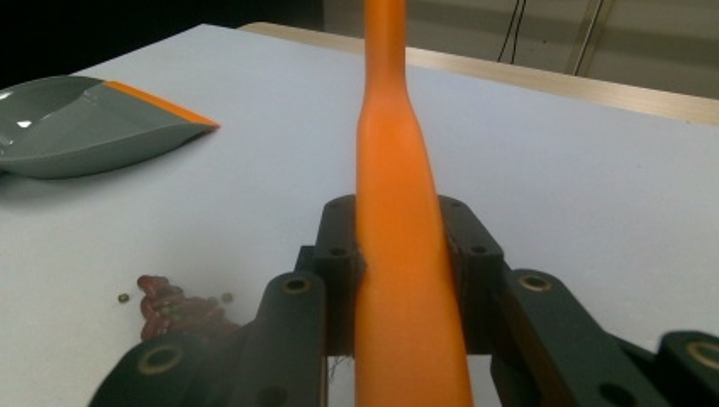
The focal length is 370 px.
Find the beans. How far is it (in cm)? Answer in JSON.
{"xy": [173, 306], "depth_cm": 18.2}
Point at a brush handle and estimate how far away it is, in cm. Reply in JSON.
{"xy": [394, 170], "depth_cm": 9.5}
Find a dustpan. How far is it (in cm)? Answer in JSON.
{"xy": [77, 128], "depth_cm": 32.8}
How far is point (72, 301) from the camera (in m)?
0.193
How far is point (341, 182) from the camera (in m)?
0.254
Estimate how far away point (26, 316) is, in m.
0.187
